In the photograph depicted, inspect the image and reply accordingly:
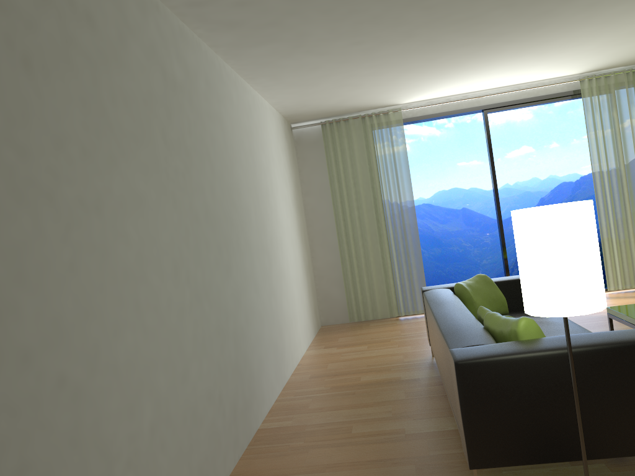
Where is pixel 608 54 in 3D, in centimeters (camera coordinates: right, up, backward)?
(303, 191, -573)

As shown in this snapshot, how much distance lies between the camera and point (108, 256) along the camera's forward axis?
2.08 m

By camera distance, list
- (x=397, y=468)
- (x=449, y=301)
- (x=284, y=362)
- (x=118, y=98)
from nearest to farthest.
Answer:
(x=118, y=98) → (x=397, y=468) → (x=449, y=301) → (x=284, y=362)

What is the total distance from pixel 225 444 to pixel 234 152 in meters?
2.08

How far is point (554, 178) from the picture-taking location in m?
12.3

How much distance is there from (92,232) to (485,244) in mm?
11883

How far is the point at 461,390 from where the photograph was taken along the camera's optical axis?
2.38m

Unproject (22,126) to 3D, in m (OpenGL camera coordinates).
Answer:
(-0.90, 0.34, -1.68)

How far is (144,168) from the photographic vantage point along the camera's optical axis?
250cm

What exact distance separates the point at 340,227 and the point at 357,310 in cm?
108

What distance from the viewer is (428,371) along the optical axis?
4.46 m

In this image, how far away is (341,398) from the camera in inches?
161

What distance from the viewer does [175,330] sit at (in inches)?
102

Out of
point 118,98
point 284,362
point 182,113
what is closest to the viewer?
point 118,98

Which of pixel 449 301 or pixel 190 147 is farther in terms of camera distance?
pixel 449 301

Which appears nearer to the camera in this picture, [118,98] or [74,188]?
[74,188]

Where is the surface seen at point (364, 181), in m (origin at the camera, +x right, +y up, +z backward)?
(0.59, 0.70, -6.90)

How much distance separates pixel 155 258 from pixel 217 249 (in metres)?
0.90

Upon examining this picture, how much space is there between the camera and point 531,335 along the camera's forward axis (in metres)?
2.60

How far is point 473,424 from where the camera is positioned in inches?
93.6

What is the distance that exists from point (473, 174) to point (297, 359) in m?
8.84

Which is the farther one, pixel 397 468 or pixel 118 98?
pixel 397 468

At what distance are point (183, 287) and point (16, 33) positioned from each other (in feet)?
4.60
